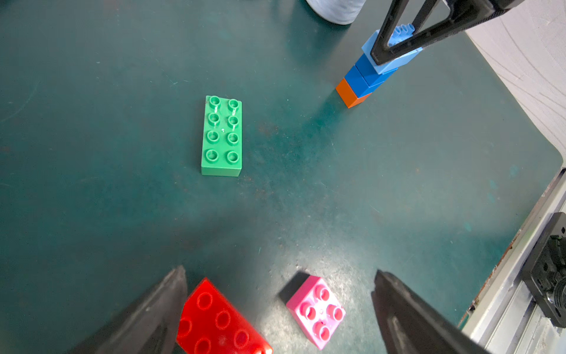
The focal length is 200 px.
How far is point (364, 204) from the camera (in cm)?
21.1
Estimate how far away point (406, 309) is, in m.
0.076
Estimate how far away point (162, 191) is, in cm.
15.3
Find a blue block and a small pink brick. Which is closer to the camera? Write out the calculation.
Blue block: at (372, 78), depth ≈ 21.6 cm
Small pink brick: at (315, 307), depth ≈ 14.1 cm
Depths: 14.1 < 21.6
Closer: small pink brick
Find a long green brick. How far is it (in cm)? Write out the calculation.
Location: (221, 159)
Opposite edges: (220, 176), (224, 98)
Apparent span = √((224 − 220)² + (176 − 98)²) = 78 px
True span ≈ 6.6 cm
Depth = focal length × true span ÷ apparent span = 200 × 6.6 ÷ 78 = 16.9 cm
